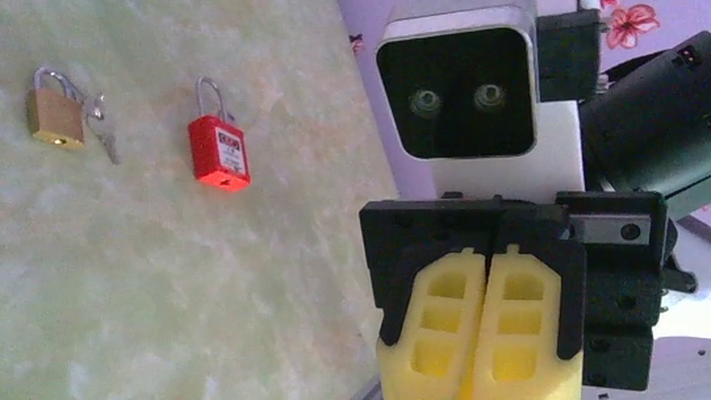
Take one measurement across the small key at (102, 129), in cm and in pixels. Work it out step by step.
Real size: about 4.0 cm
Edge pixels: (93, 97), (112, 161)
Size in pixels = sqrt((112 - 93)^2 + (161 - 97)^2) = 67 px
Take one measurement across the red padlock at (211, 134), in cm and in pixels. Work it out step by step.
Real size: about 3.8 cm
Edge pixels: (191, 137), (240, 130)
Size in pixels = sqrt((240 - 191)^2 + (137 - 130)^2) = 49 px
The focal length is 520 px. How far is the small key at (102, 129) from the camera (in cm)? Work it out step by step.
Depth = focal length * real size / size in pixels = 520 * 4.0 / 67 = 31.0 cm
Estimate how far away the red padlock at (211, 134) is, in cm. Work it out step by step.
Depth = focal length * real size / size in pixels = 520 * 3.8 / 49 = 40.3 cm
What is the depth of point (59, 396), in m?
0.236
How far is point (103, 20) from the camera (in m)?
0.326
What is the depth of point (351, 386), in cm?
49.1
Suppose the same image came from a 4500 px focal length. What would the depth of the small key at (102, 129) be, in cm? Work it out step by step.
Depth = focal length * real size / size in pixels = 4500 * 4.0 / 67 = 268.7 cm
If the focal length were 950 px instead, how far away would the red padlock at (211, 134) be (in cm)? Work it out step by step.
Depth = focal length * real size / size in pixels = 950 * 3.8 / 49 = 73.7 cm
